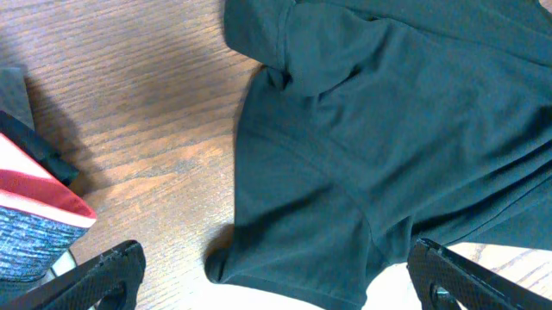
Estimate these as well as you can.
<question>Relative to the TCP, is the smaller black garment at (20, 133) off to the right? Yes or no?</question>
<answer>no</answer>
<question>How far away from the viewer does the smaller black garment at (20, 133) sit (inches)?</question>
<answer>7.3 in</answer>
